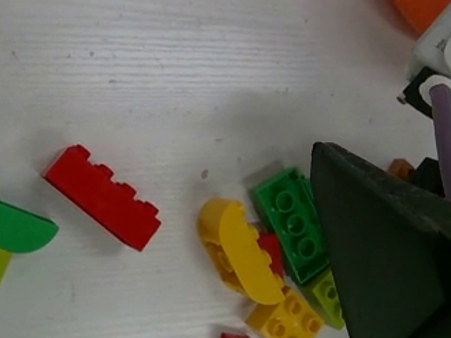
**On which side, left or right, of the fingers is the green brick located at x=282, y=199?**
Right.

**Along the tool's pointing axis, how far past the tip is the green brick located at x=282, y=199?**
3.0 inches.

